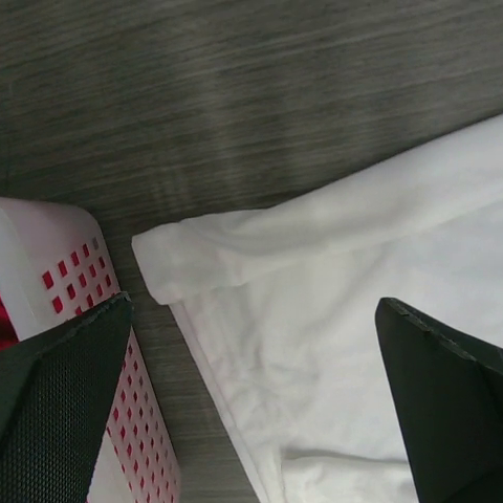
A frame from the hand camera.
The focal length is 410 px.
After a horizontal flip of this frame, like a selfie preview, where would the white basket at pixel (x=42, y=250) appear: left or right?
Right.
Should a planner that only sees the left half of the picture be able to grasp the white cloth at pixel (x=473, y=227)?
No.
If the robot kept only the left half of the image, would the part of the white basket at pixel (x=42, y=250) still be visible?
Yes.
